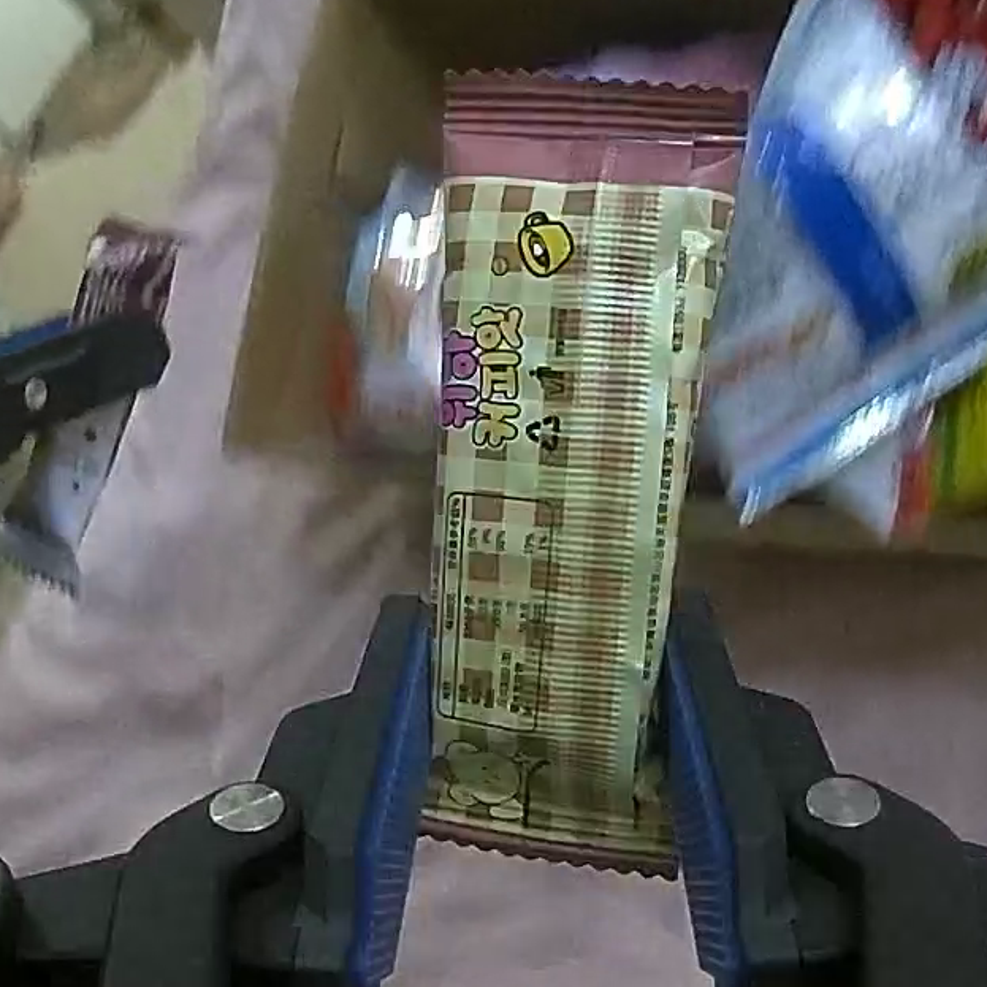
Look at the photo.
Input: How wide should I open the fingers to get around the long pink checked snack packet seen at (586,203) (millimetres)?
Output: 27mm
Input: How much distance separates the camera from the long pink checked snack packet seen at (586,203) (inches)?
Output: 4.1in
